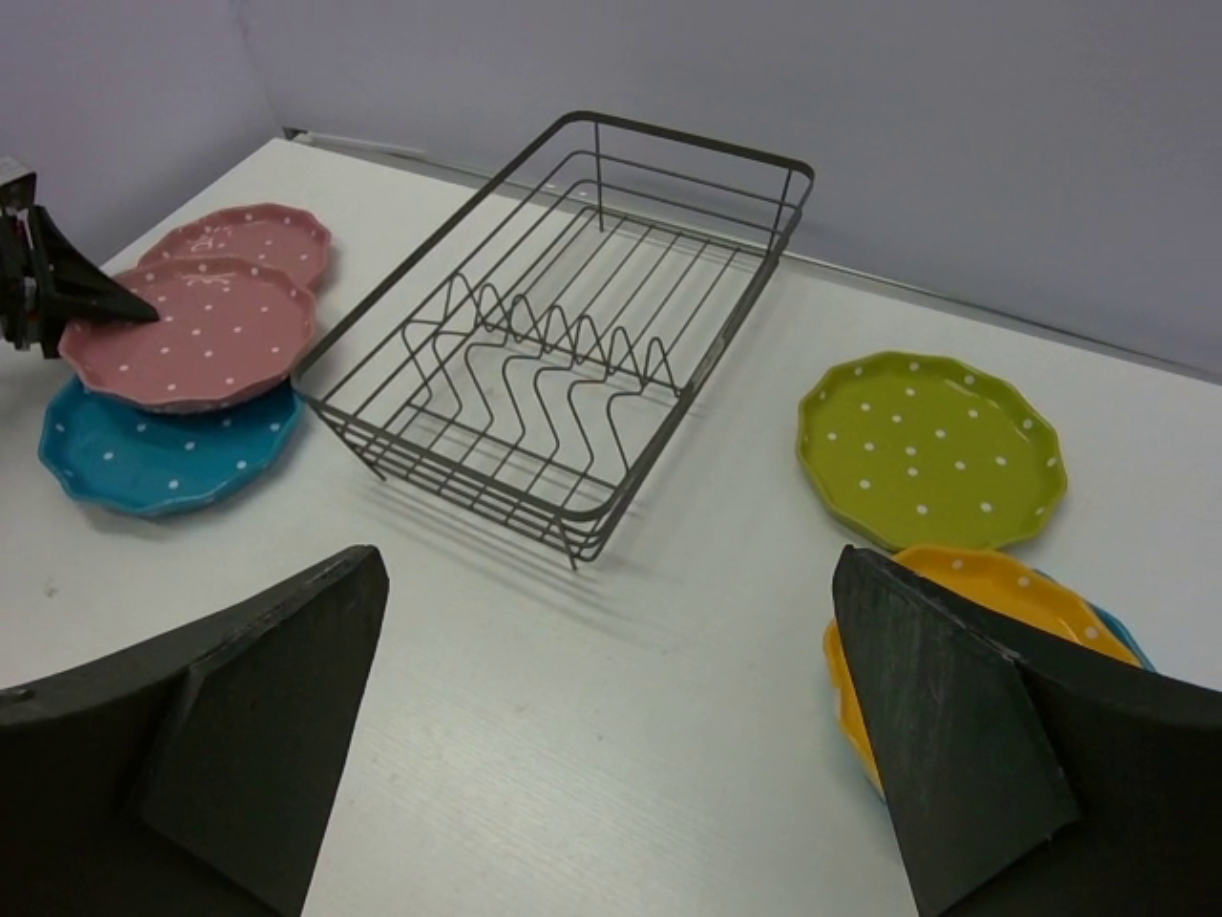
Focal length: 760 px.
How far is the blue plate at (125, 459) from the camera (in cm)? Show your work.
True span ≈ 19.5 cm
Opposite edges: (41, 446), (281, 452)
Apparent span = √((281 − 41)² + (452 − 446)²) = 240 px
Distance from the camera = focal length × true span / apparent span = 760 × 19.5 / 240 = 61.8 cm
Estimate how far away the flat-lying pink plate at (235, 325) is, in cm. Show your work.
True span ≈ 20.1 cm
Opposite edges: (61, 339), (313, 330)
Apparent span = √((313 − 61)² + (339 − 330)²) = 252 px
Distance from the camera = focal length × true span / apparent span = 760 × 20.1 / 252 = 60.6 cm
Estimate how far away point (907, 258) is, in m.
0.695
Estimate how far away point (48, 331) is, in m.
0.607
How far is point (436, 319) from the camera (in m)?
0.699
